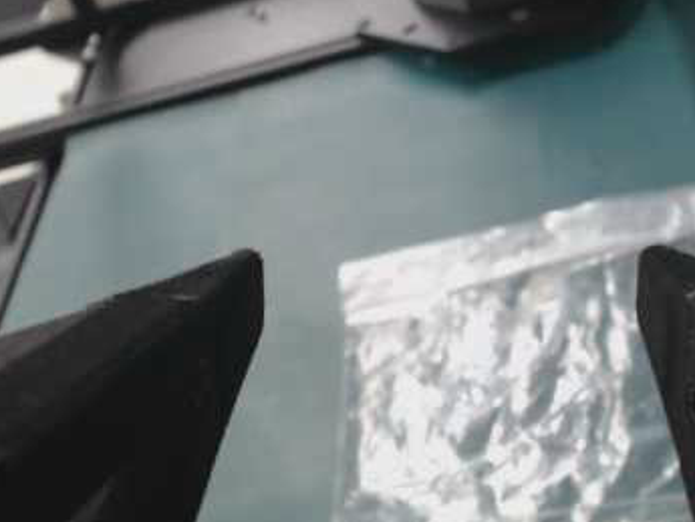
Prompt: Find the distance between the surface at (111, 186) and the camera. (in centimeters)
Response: ~76.1 cm

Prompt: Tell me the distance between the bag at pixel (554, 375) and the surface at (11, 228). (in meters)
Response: ~0.365 m

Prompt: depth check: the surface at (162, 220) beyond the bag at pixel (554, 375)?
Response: Yes

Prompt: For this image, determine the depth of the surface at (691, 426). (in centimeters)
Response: ~12.7 cm

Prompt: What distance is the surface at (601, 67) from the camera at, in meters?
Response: ~0.698 m

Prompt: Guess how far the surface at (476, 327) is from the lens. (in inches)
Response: ~22.5 in

